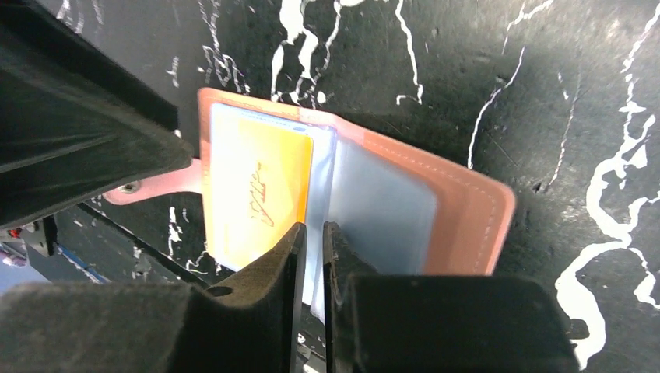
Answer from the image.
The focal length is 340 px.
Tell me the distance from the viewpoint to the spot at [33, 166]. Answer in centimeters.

12.0 cm

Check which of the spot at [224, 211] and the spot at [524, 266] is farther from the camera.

the spot at [224, 211]

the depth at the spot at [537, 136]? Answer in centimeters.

11.7 cm

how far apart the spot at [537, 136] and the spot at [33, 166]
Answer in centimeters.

17.9 cm

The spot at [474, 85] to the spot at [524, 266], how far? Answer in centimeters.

7.3 cm

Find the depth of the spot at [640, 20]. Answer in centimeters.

9.6 cm

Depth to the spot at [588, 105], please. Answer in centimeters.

10.8 cm

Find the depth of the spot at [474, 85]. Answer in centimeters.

12.0 cm

